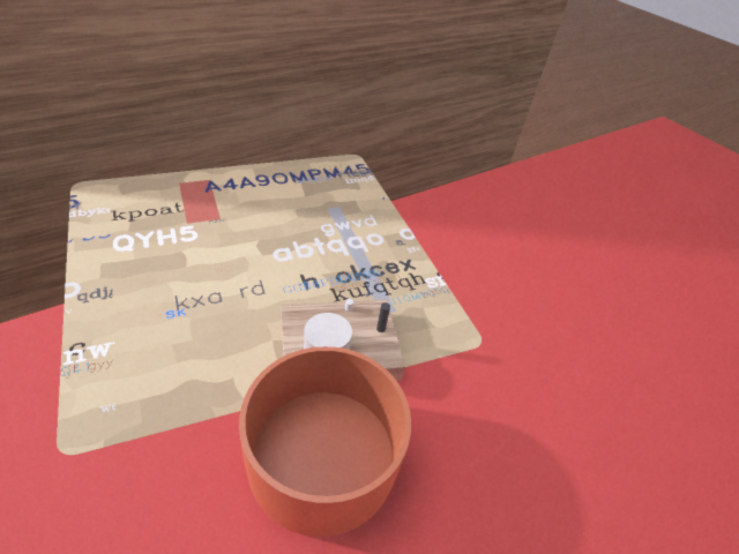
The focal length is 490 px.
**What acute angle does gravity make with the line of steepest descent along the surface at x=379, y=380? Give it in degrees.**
1 deg

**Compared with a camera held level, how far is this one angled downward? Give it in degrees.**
44 deg

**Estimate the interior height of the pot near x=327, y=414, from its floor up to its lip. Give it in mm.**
62 millimeters

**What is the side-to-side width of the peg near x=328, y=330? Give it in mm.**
43 millimeters

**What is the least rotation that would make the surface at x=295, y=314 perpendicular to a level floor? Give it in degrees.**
90 deg

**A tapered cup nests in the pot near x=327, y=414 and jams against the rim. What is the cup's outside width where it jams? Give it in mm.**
118 millimeters

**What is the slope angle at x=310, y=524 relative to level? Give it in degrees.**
88 deg

